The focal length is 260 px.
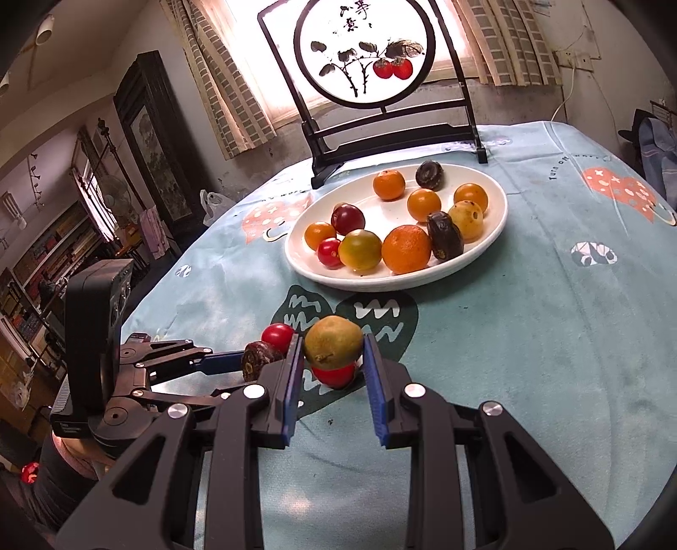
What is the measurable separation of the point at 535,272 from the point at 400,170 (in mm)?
254

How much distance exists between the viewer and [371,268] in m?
0.247

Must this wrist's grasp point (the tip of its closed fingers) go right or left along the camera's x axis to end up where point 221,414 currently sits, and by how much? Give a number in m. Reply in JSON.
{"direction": "left", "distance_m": 0.035}

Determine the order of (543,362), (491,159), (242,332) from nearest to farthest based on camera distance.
1. (543,362)
2. (242,332)
3. (491,159)

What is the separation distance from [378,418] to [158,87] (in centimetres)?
190.6

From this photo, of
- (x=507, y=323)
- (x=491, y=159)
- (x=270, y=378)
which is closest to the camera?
(x=270, y=378)

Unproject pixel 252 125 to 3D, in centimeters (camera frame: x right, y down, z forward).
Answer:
(-40.9, -74.8, 108.9)

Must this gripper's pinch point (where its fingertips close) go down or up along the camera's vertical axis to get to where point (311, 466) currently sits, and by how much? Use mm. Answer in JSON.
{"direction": "down", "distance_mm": 84}

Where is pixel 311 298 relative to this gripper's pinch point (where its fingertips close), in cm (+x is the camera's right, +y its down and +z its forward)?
(-2.5, -1.4, 12.9)

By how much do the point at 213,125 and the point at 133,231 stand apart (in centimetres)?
177.5

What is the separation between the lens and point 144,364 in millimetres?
149

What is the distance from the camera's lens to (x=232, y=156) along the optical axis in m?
1.189

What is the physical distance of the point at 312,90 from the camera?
1.002 metres

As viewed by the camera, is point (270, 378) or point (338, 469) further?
point (338, 469)

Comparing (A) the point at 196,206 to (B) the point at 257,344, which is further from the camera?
(A) the point at 196,206

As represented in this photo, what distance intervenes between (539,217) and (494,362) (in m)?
0.177

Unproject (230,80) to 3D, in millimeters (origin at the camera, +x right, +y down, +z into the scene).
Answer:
(-511, -958, 930)

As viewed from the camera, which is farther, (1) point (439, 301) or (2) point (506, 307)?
(1) point (439, 301)

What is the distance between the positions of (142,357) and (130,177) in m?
2.238

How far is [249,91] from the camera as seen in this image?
0.974 meters

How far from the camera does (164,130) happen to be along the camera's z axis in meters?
1.165

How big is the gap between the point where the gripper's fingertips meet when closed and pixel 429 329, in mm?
86

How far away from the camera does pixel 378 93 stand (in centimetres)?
41.7

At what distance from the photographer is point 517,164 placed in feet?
1.011

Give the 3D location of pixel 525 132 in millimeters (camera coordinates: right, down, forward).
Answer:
(431, -326, 404)

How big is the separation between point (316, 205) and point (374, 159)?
272mm

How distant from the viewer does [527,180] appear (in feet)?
0.868
